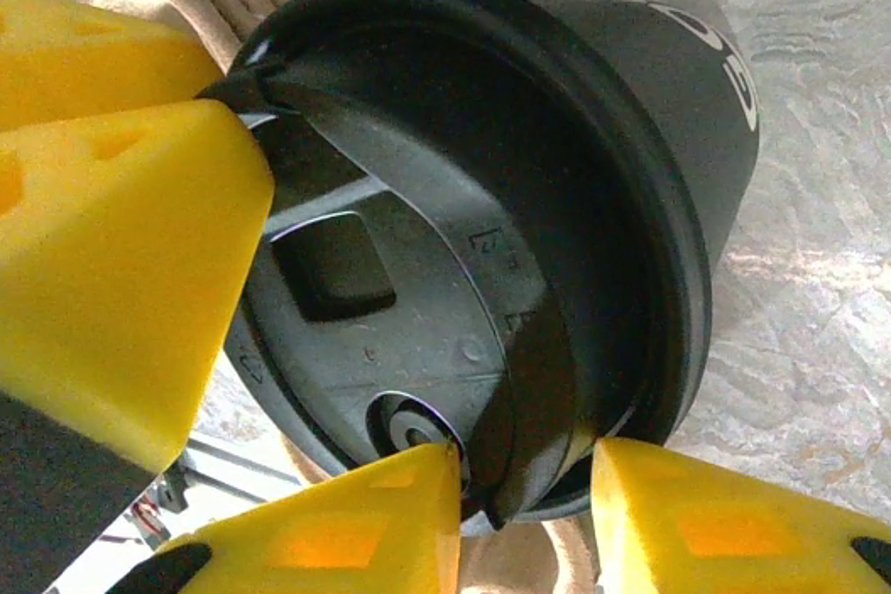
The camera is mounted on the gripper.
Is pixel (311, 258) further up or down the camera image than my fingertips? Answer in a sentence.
In the camera image, pixel (311, 258) appears further up.

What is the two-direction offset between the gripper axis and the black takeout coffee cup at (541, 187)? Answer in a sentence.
Jog 0.1 centimetres to the right and 4.3 centimetres up.

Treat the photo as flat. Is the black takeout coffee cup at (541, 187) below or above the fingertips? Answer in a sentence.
In the photo, the black takeout coffee cup at (541, 187) is above the fingertips.

